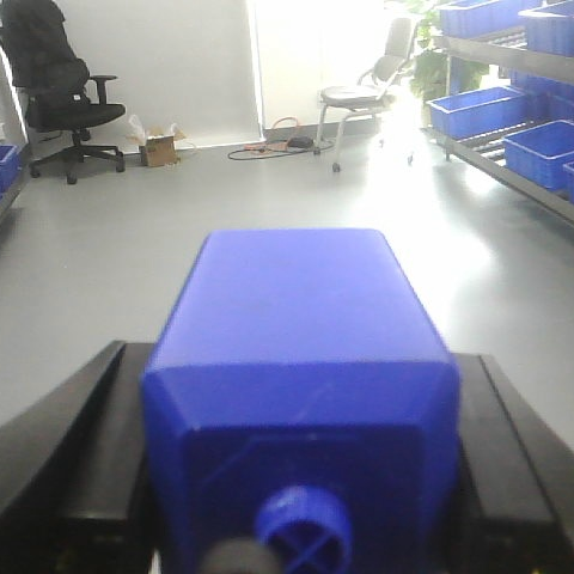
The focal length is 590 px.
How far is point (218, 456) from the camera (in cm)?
7.1
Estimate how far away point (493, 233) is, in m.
2.647
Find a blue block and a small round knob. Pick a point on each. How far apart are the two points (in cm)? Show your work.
Blue block: pixel (298, 348), depth ≈ 8.0 cm
Small round knob: pixel (305, 530), depth ≈ 7.0 cm
Difference in the image plane ≈ 2.0 cm
Depth difference = 8.0 - 7.0 = 1.0 cm
Distance = √(difference in the image plane² + depth difference²) = √(2.0² + 1.0²) = 2.2 cm
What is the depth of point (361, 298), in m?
0.093
